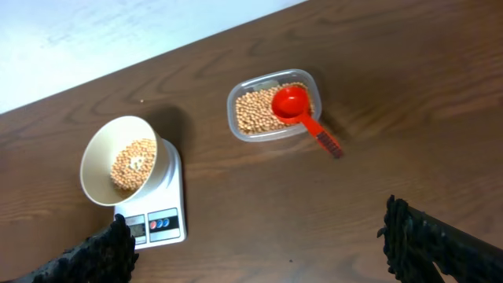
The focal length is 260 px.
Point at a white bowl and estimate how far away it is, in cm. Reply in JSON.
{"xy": [128, 129], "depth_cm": 50.8}
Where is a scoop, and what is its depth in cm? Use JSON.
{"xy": [291, 101], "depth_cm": 45.4}
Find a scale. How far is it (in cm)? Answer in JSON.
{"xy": [154, 215], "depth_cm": 49.4}
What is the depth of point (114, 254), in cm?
8.7
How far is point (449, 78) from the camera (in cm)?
44.4
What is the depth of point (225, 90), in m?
0.568
